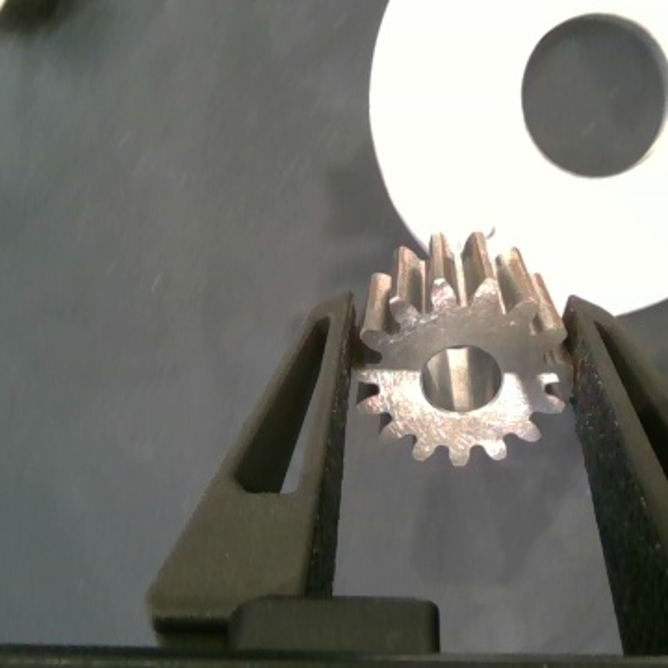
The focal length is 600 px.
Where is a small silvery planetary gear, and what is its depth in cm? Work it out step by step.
Position in the image: (462, 327)
Endpoints: (374, 354), (562, 345)
Span in pixels = √((562 − 374)² + (354 − 345)²) = 188 px
Real span ≈ 3.5 cm
Depth = focal length × real span / span in pixels = 600 × 3.5 / 188 = 11.2 cm
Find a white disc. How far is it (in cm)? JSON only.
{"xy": [622, 234], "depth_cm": 19.5}
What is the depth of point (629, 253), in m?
0.20
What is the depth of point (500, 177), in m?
0.19
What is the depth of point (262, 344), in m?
0.21
